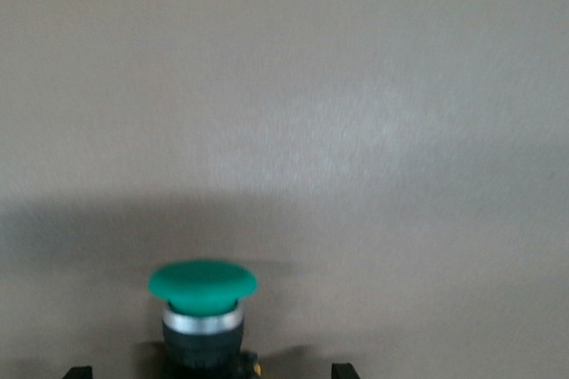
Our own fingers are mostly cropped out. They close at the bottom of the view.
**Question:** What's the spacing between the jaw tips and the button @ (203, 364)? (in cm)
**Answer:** About 2.7 centimetres from the button @ (203, 364).

